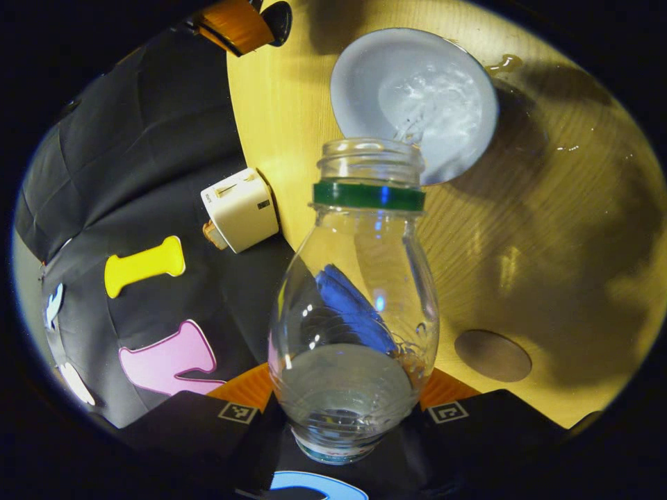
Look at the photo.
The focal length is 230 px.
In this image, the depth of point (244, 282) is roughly 55.7 centimetres.
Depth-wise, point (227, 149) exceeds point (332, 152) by 56.3 centimetres.
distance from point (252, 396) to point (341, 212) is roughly 9.3 centimetres
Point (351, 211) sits 7.0 centimetres from the camera.
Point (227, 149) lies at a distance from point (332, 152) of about 76.0 centimetres.
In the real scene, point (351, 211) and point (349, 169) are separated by 1.7 centimetres, point to point.
